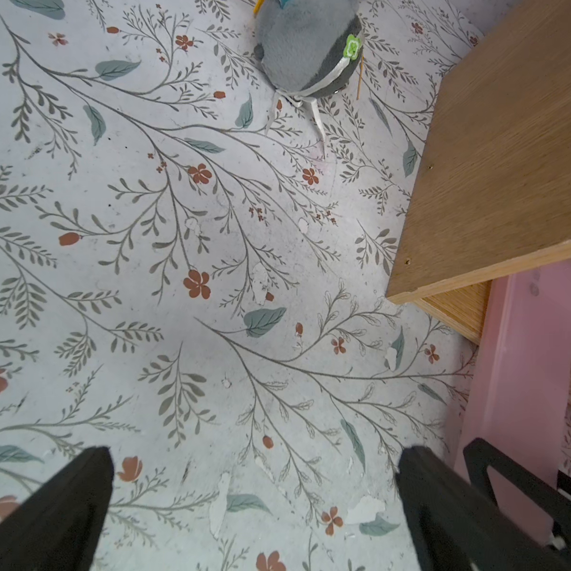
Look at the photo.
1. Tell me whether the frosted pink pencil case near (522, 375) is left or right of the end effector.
right
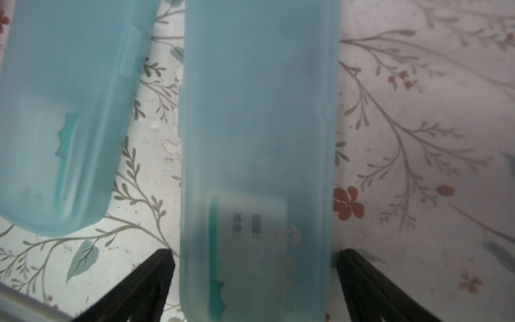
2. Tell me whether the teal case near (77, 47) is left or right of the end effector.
left
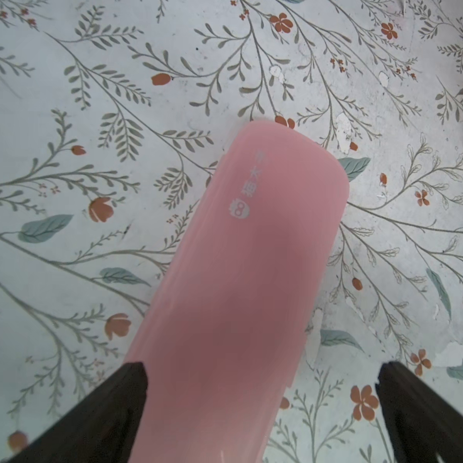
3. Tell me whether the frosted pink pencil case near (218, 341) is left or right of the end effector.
left
